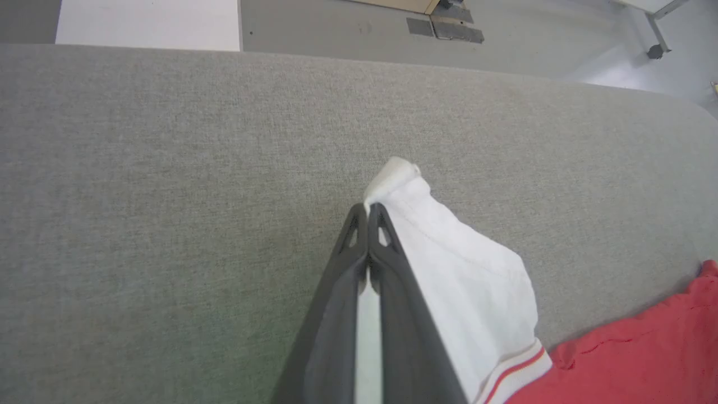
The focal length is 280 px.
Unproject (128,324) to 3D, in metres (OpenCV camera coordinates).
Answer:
(-0.096, 0.056, 0.112)

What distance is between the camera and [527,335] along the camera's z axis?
6.32 inches

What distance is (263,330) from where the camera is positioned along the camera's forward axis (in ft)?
0.412

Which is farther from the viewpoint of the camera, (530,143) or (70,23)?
(70,23)

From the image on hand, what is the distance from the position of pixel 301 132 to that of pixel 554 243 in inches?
7.59

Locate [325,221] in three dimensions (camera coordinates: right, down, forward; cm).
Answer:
(-1.7, 1.6, 14.9)

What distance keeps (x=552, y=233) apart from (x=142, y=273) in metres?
0.250

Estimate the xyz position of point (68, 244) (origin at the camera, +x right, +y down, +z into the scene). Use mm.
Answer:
(-125, 23, 113)

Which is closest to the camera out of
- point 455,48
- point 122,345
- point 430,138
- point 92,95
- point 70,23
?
point 122,345

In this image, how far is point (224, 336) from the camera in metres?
0.120

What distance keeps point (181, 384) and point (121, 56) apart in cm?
17.1

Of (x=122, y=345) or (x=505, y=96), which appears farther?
(x=505, y=96)

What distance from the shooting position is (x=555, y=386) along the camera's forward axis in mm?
157

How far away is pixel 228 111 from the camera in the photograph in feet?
0.503

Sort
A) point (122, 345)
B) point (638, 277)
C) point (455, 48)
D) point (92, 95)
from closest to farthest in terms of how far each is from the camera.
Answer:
point (122, 345), point (92, 95), point (638, 277), point (455, 48)

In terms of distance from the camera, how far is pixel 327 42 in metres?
0.624

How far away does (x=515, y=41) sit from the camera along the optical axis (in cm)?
84.3

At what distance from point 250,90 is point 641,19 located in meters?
1.880

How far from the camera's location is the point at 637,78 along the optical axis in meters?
1.040

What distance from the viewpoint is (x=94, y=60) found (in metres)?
0.143

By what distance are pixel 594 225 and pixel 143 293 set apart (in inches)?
11.85

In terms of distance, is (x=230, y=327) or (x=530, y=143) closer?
(x=230, y=327)

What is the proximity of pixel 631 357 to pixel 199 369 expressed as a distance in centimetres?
28.1
